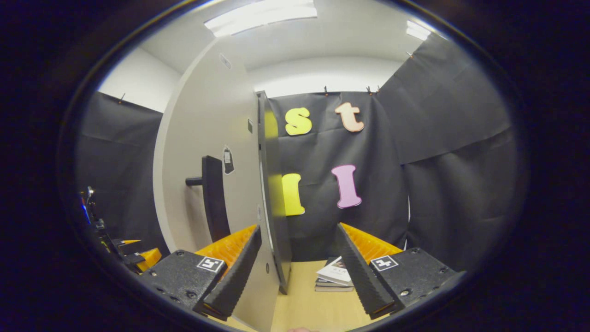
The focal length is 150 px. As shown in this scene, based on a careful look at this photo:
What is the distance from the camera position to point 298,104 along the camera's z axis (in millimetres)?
1036

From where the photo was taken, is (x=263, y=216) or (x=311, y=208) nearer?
(x=263, y=216)

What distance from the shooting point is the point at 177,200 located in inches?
3.87

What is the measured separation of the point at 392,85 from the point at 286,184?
1.053m

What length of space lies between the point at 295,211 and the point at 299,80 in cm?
121.1

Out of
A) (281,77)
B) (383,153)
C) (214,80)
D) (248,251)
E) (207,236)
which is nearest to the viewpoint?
(248,251)

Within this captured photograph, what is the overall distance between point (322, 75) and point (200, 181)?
4.557 feet

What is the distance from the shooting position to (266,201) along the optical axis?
1.409 ft

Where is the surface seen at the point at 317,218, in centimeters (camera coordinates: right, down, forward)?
(13.2, 34.4, 86.6)

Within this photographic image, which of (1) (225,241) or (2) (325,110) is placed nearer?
(1) (225,241)

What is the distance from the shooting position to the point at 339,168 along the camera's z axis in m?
0.890

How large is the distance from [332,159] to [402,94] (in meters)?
0.691

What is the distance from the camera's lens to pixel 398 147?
0.772 metres

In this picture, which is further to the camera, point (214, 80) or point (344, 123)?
point (344, 123)

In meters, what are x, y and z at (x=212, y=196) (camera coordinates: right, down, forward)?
(-0.071, 0.026, 0.110)

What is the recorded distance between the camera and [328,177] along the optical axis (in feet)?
2.965

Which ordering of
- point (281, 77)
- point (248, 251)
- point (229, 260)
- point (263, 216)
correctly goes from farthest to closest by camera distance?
point (281, 77), point (263, 216), point (248, 251), point (229, 260)

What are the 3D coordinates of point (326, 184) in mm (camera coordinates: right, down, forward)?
(188, 103, 898)

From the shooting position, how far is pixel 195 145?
13.9 cm

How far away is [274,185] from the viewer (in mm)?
529

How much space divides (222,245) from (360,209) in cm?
89.2

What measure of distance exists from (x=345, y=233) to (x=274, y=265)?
1.413 ft

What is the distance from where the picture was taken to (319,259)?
83.1 cm
